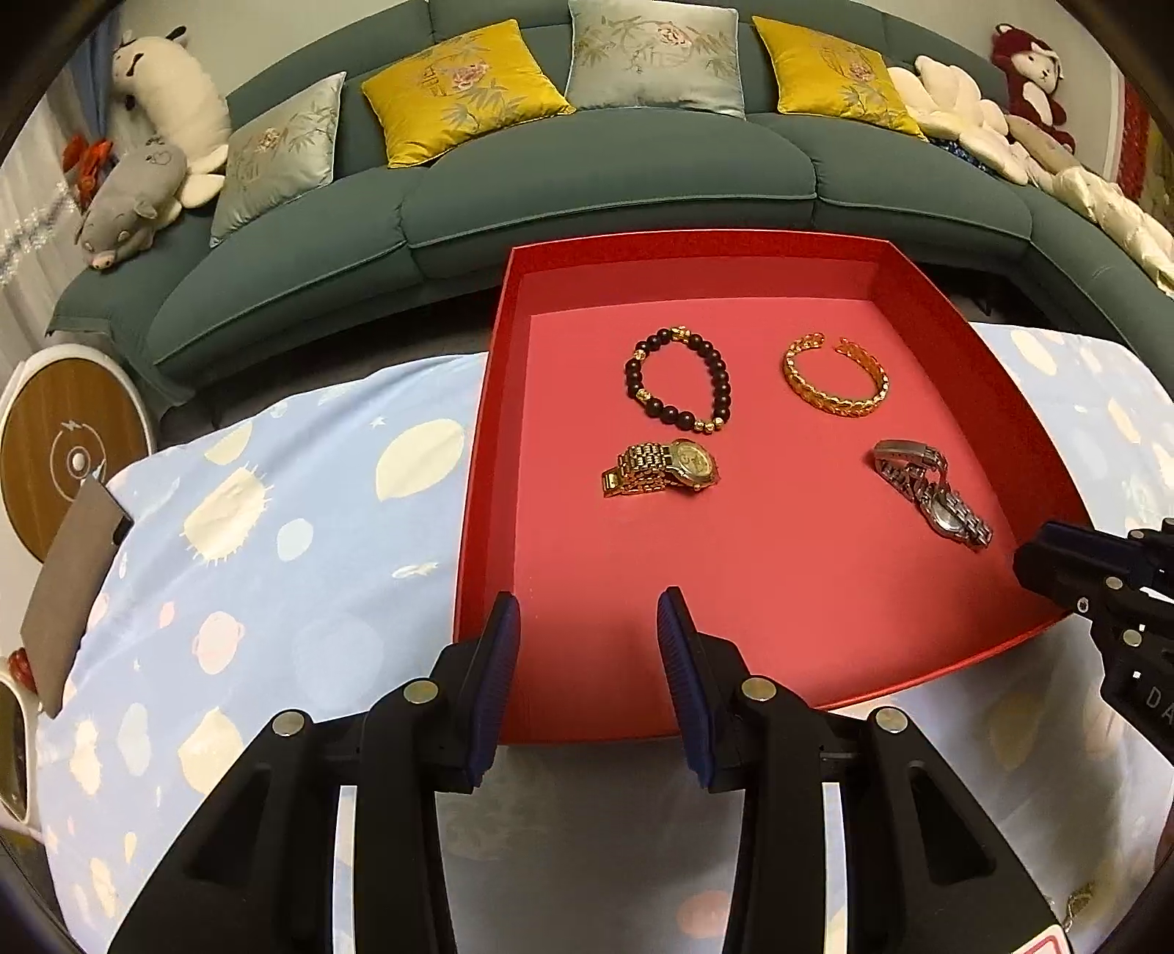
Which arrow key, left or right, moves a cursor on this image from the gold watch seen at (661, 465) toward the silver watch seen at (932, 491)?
right
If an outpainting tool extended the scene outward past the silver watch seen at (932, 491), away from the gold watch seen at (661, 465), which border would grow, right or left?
right
